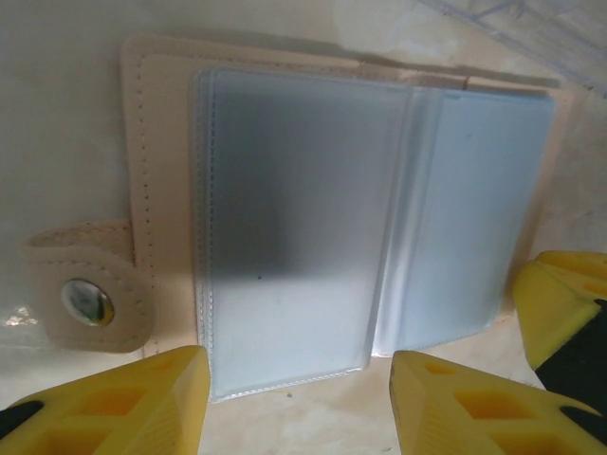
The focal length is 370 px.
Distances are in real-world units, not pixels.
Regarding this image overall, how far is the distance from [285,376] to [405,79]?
102 millimetres

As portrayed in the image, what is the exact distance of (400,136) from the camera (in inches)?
4.43

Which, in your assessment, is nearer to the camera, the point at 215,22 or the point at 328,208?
the point at 215,22

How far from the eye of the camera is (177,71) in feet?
0.284

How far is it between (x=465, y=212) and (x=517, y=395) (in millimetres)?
78

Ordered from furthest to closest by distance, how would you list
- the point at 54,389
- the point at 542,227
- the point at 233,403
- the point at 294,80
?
the point at 542,227 → the point at 233,403 → the point at 294,80 → the point at 54,389

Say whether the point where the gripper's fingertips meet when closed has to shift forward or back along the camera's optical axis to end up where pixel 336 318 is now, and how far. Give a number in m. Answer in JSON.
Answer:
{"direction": "forward", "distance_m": 0.030}

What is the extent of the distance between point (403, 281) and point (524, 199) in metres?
0.063

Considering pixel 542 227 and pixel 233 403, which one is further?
pixel 542 227

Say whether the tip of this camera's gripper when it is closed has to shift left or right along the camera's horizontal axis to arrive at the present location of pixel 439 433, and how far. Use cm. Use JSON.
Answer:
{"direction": "right", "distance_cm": 2.4}

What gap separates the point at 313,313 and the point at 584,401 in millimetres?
97

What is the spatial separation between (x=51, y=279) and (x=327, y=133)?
0.253 feet

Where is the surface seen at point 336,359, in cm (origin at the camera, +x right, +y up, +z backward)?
(1.4, -4.5, -13.0)

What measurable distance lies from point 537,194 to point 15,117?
18.6 cm

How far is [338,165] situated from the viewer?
4.16 inches

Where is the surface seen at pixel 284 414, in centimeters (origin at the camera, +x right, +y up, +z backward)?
(-0.5, -6.8, -13.8)

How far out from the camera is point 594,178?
179 mm

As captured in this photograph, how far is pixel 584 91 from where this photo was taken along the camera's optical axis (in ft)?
0.508

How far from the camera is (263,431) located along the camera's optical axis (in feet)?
0.446

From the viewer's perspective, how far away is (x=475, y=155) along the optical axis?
0.416ft

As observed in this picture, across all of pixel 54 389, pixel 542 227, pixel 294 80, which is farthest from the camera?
pixel 542 227

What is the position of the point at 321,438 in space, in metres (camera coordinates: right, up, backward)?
(0.010, -0.085, -0.152)

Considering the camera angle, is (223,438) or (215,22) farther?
(223,438)

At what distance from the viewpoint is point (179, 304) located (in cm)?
10.2

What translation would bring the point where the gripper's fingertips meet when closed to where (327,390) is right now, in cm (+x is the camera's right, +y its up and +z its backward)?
(1.1, -2.7, -5.0)

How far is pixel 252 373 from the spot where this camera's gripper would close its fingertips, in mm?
29

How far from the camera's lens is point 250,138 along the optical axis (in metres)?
0.093
